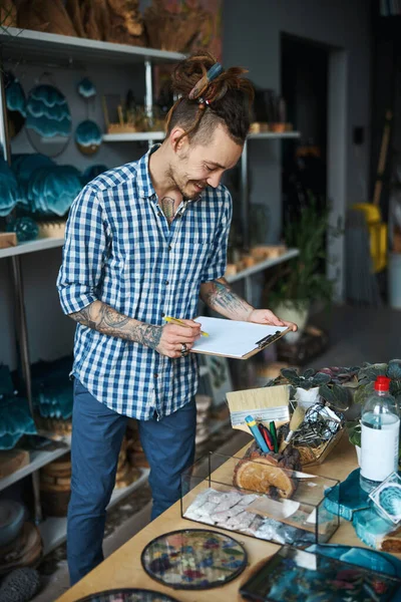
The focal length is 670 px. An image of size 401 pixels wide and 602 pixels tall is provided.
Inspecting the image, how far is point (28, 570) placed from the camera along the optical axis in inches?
94.1

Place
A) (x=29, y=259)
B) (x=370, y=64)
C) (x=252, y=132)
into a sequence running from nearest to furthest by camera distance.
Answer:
(x=29, y=259)
(x=252, y=132)
(x=370, y=64)

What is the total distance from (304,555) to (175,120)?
3.68 feet

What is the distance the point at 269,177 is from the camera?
499 centimetres

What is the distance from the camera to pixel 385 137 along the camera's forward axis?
705 centimetres

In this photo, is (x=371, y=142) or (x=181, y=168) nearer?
(x=181, y=168)

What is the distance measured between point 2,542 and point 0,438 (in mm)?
380

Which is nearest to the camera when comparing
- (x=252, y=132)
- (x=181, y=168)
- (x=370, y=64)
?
(x=181, y=168)

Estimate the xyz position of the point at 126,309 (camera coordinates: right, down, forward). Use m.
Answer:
(-0.21, 0.02, 1.87)

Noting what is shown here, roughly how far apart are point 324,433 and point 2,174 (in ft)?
4.69

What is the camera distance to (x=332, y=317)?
244 inches

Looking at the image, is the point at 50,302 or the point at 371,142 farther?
the point at 371,142

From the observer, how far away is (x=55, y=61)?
2.84m

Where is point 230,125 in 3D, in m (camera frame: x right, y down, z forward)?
(0.07, -0.44, 1.69)

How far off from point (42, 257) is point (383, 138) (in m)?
5.14

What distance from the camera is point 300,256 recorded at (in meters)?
4.77

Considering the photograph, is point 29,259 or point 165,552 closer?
point 165,552

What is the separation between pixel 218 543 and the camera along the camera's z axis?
1.26 metres

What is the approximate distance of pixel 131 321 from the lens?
179 centimetres

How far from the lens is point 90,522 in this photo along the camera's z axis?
75.8 inches

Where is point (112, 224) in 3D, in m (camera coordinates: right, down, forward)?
(-0.24, -0.21, 1.79)

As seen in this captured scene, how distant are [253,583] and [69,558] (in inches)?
38.7

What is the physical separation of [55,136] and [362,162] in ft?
15.8
